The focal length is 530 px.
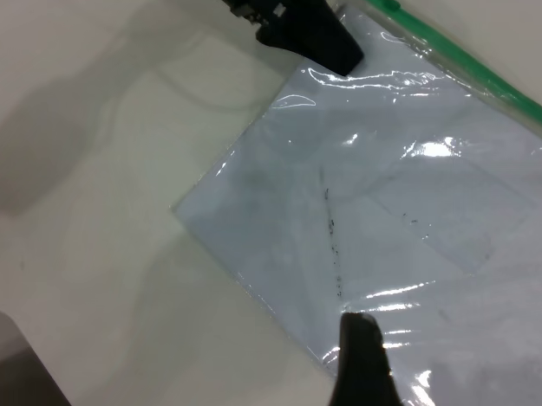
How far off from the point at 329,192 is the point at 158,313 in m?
0.16

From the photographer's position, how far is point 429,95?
384 mm

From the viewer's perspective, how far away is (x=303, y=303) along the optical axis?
1.208 feet

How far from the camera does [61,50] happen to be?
51.0 centimetres

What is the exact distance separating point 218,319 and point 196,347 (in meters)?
0.03

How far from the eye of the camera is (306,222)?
0.39 meters

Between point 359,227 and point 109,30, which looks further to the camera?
point 109,30

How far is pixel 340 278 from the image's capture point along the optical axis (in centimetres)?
36.5

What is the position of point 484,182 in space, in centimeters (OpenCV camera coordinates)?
(14.2, -1.4, 35.5)

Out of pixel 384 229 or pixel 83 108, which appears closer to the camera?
pixel 384 229

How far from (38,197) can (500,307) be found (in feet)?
1.25

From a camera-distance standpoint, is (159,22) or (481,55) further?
(159,22)

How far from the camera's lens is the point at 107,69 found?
0.48 m

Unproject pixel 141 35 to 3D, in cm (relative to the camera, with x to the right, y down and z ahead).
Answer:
(-11.8, -15.4, 48.4)

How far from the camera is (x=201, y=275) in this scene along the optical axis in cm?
40.0

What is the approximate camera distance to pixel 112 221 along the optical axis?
0.44 meters

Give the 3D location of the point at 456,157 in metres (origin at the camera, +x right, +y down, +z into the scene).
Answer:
(0.127, -0.031, 0.366)

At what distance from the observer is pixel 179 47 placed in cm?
46.7

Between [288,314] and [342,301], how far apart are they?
0.130ft

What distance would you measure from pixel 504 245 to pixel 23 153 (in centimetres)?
41.1

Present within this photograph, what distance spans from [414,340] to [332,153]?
144 mm
